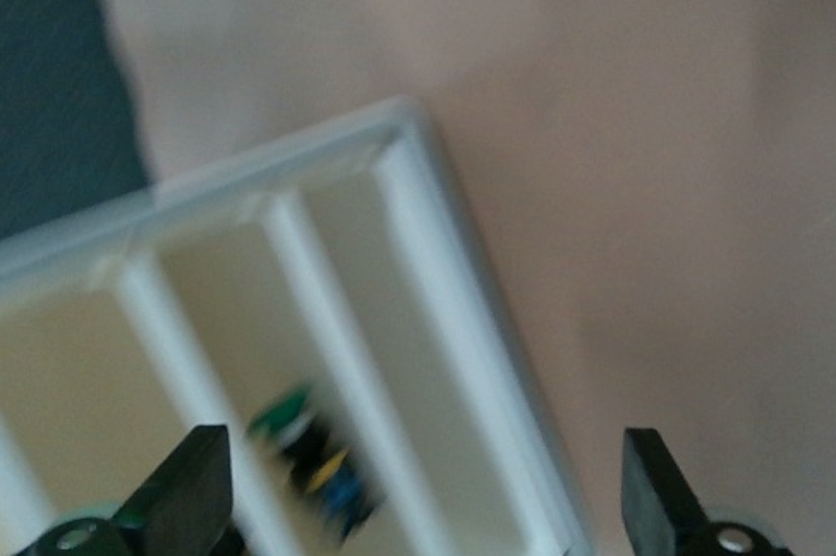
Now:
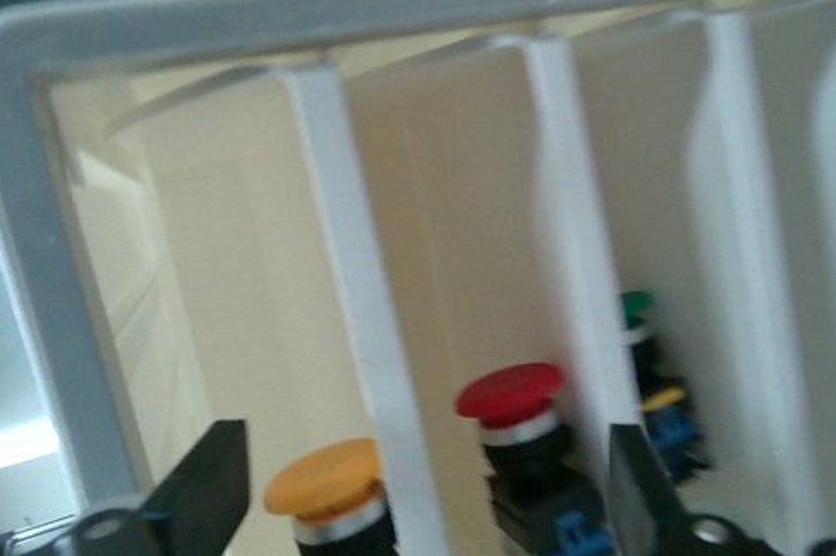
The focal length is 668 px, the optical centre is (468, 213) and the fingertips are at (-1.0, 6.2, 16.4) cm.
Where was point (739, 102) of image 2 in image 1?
[309, 252]
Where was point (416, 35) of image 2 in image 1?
[26, 282]
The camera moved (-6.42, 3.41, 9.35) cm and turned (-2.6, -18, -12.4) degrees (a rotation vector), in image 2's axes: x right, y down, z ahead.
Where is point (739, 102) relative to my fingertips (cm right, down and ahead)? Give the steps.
Match in image 1: (309, 252)
Lens distortion: small
With the camera's turn undone = (309, 252) rotated by (2.6, 18, 12.4) degrees = (519, 209)
Shift in x = 519 − 739 = -220 px
Pixels from centre = 519 − 468 = 51 px
Depth = (focal length × move right − pixels from centre × move ahead) ÷ shift = (668 × (-6.42) − 51 × 9.35) ÷ (-220) = (-4288.56 − 476.85) ÷ (-220) = -4765.41 ÷ (-220) = 21.7 cm
Right of the camera = (x − centre x) × depth ÷ focal length = (739 − 468) × 21.7 ÷ 668 = 8.8 cm
Down from the camera = (y − centre y) × depth ÷ focal length = (102 − 213) × 21.7 ÷ 668 = -3.6 cm
From the fingertips = (right, down, depth) − fingertips = (8.8, -3.6, 21.7) − (-1.0, 6.2, 16.4) = (9.8, -9.8, 5.3) cm
Between the fingers? no
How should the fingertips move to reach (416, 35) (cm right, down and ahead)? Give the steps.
Match in image 1: (26, 282)
Lens distortion: small
With the camera's turn undone = (26, 282) rotated by (2.6, 18, 12.4) degrees = (281, 182)
Shift in y = 182 − 35 = 147 px
Pixels from centre = 182 − 213 = -31 px
Depth = (focal length × move down − pixels from centre × move ahead) ÷ shift = (668 × 3.41 − (-31) × 9.35) ÷ 147 = (2277.88 − (-289.85)) ÷ 147 = 2567.73 ÷ 147 = 17.5 cm
Right of the camera = (x − centre x) × depth ÷ focal length = (416 − 468) × 17.5 ÷ 668 = -1.4 cm
Down from the camera = (y − centre y) × depth ÷ focal length = (35 − 213) × 17.5 ÷ 668 = -4.7 cm
From the fingertips = (right, down, depth) − fingertips = (-1.4, -4.7, 17.5) − (-1.0, 6.2, 16.4) = (-0.4, -10.9, 1.1) cm
Between the fingers? no
